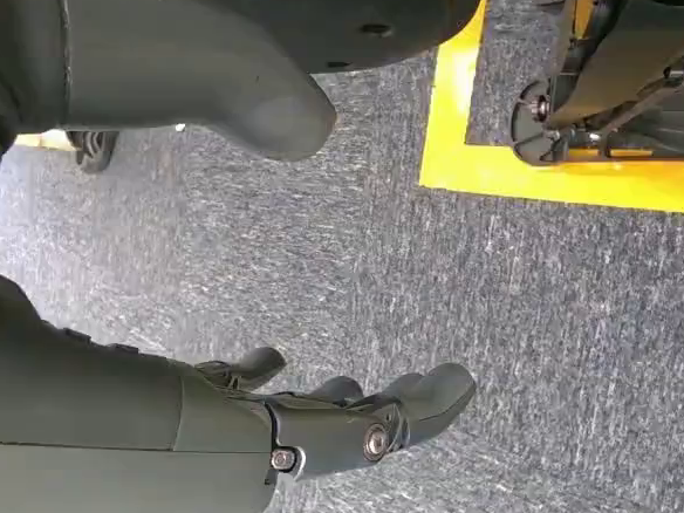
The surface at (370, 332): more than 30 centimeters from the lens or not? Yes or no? Yes.
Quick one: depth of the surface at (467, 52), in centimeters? The camera is 59.5 centimeters from the surface at (467, 52).
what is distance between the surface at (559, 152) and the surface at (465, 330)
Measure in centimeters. ~21.9 centimeters
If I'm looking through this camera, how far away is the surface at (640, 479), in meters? Approximately 0.468 meters.
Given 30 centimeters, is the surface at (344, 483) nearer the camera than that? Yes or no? No.
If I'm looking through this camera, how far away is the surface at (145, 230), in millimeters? I'd say 1065 millimeters.
